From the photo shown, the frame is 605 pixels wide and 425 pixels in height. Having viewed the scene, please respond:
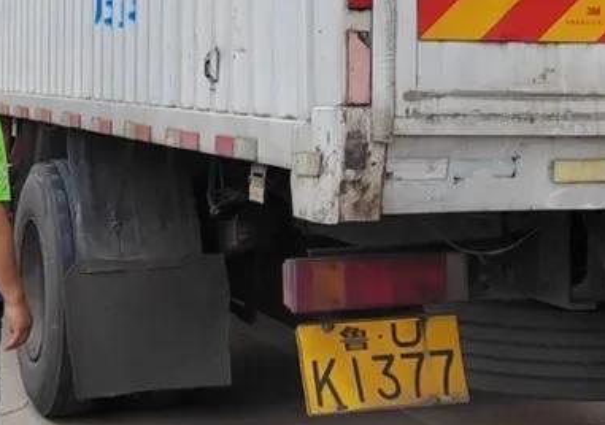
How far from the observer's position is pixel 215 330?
19.5 feet

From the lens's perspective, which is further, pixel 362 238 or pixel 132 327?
pixel 132 327

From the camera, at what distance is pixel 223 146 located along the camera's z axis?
396cm

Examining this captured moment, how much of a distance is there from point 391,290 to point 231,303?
2.57m

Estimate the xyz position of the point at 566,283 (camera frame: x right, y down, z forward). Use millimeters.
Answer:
(809, 217, 4099)

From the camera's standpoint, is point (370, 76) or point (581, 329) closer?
point (370, 76)

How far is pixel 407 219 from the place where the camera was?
12.8 feet

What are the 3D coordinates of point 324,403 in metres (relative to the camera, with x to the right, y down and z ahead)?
(0.06, 0.54, 3.80)

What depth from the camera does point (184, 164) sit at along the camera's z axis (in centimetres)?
570

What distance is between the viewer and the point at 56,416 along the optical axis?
6345mm

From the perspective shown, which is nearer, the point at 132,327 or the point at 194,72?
the point at 194,72

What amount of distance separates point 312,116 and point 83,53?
2.67m

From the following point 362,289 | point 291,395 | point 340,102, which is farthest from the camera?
point 291,395

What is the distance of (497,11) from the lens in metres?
3.31

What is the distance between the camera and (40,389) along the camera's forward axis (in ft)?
20.8

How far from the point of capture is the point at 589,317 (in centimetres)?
423

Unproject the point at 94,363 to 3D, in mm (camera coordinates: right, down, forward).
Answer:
(-909, 663, 5874)

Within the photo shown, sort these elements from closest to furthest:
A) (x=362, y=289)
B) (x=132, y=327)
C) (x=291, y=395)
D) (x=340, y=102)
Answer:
(x=340, y=102), (x=362, y=289), (x=132, y=327), (x=291, y=395)

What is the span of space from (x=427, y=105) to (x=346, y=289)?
786mm

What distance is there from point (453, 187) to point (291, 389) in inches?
157

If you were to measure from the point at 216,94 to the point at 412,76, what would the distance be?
38.6 inches

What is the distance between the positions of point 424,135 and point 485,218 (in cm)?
74

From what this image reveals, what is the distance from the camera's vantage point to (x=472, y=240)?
4.00 meters
